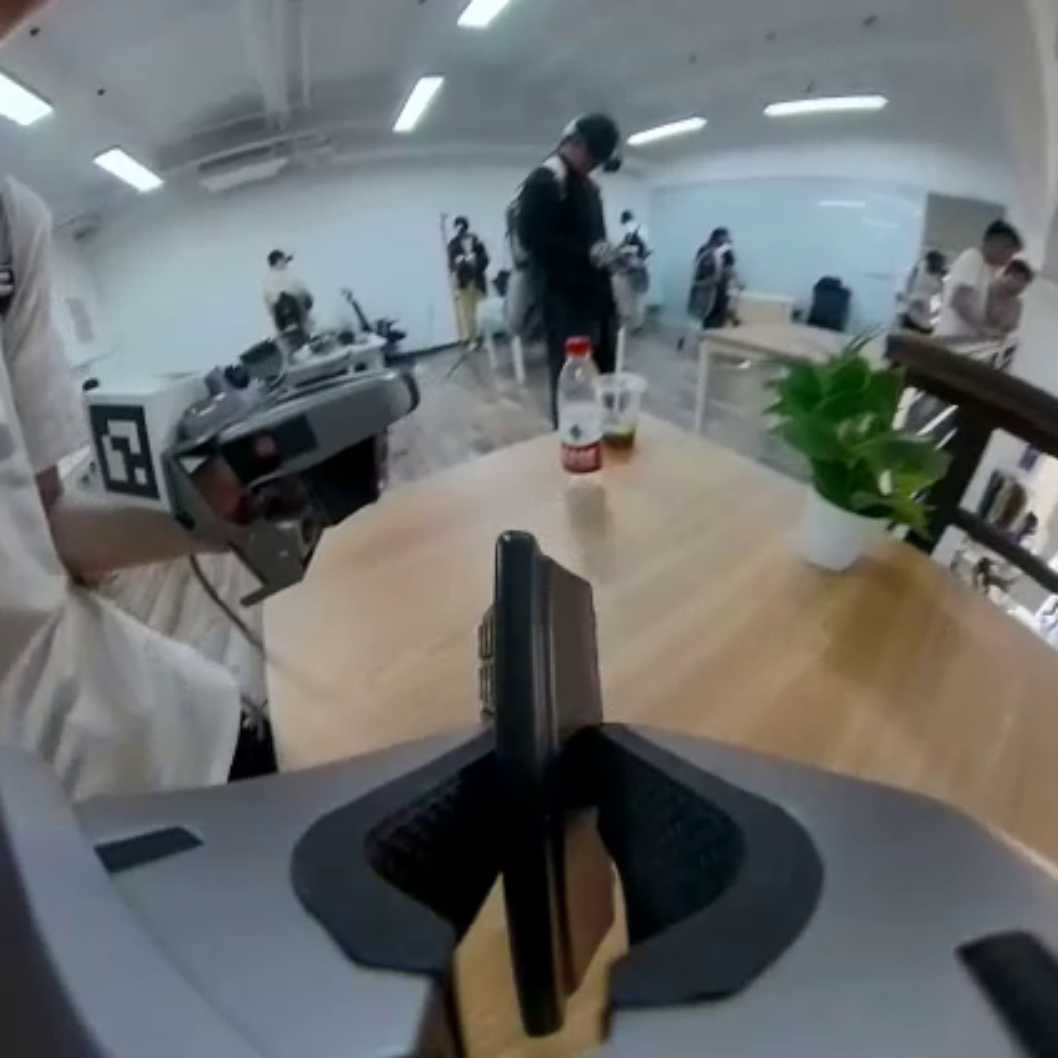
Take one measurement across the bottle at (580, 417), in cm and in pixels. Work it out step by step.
Actual span ≈ 20.0 cm
Edge pixels: (580, 336), (580, 481)
Span in the image = 481 - 336 = 145 px
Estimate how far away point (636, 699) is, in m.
0.325
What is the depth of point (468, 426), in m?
2.406
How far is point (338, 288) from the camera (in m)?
2.976
